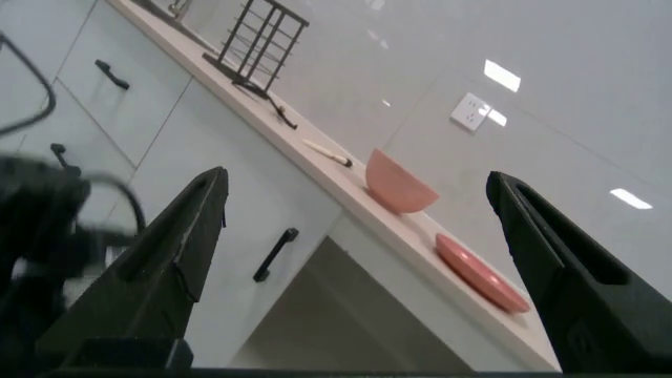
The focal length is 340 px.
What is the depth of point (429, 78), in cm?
103.4
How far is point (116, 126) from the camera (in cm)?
70.3
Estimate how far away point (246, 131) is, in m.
0.56
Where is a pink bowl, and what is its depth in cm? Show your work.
Location: (399, 184)
Edge pixels: (366, 166), (423, 209)
Apparent span = sqrt((423 - 366)^2 + (209 - 166)^2) = 71 px
True span: about 12.3 cm
Distance from the camera = focal length * true span / apparent span = 340 * 12.3 / 71 = 58.9 cm
